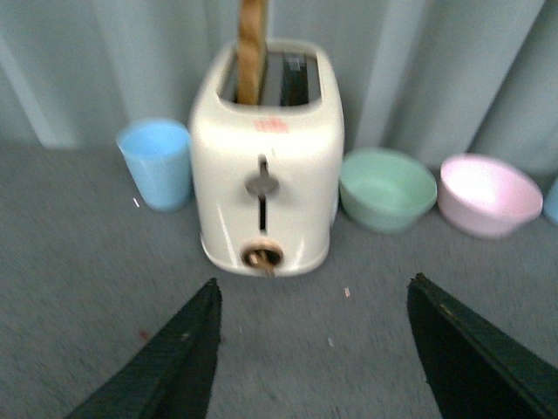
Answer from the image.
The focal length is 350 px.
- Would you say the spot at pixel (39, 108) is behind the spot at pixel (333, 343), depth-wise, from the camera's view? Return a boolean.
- true
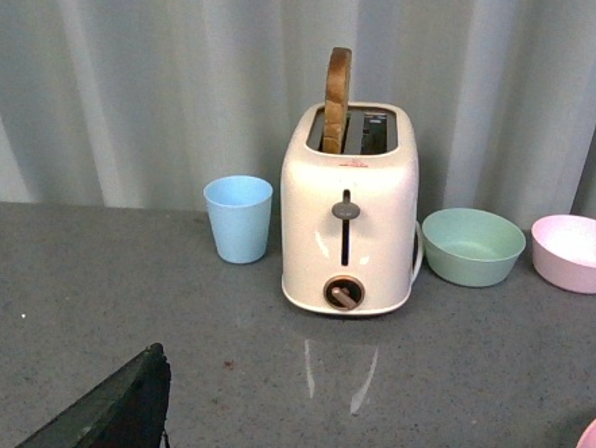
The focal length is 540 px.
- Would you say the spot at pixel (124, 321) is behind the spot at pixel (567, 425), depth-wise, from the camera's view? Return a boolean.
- true
